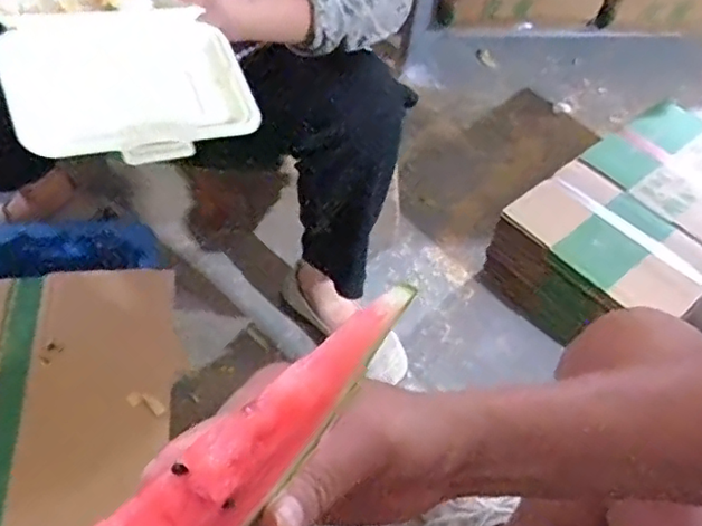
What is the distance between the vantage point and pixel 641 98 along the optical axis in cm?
158.3

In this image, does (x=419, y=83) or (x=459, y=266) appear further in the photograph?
(x=419, y=83)

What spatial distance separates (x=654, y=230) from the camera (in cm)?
99.0

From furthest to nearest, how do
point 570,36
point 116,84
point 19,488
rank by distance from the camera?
point 570,36 → point 19,488 → point 116,84

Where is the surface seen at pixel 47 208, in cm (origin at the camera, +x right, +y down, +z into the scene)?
(-45.0, -8.1, 99.8)

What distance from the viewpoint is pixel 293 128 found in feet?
2.594

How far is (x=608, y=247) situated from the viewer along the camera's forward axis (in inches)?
38.41

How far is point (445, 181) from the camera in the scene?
4.147ft

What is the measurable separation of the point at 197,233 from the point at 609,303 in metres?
0.630

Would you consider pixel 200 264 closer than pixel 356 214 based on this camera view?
No

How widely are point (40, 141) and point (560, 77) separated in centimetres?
124.2

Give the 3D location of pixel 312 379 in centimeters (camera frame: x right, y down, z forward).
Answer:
(-1.1, 3.3, 19.1)

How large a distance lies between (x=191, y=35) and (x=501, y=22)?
947mm

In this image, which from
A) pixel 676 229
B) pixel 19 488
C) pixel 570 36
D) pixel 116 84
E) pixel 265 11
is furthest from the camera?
pixel 570 36

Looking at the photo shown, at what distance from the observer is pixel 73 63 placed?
45.6cm

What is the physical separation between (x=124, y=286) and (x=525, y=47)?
0.931 metres

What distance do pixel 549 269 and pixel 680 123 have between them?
40.8 centimetres

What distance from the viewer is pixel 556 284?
100.4 cm

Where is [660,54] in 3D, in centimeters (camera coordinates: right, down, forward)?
(64.6, -43.7, 141.9)

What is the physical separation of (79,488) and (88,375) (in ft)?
0.427

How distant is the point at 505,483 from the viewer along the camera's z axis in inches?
12.92

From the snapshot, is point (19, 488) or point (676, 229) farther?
point (676, 229)

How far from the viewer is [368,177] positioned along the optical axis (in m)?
0.802
